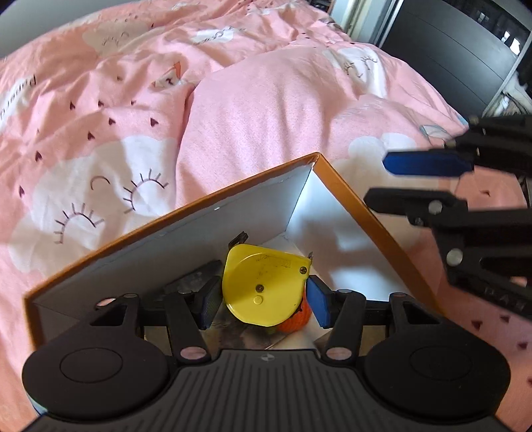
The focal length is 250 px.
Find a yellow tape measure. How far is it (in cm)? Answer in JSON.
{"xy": [266, 282], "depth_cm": 12.3}
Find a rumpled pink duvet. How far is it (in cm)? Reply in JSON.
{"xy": [266, 100], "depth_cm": 22.7}
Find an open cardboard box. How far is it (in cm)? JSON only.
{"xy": [352, 199], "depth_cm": 13.4}
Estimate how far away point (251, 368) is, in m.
0.054
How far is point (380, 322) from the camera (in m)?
0.083
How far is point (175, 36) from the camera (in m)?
0.422
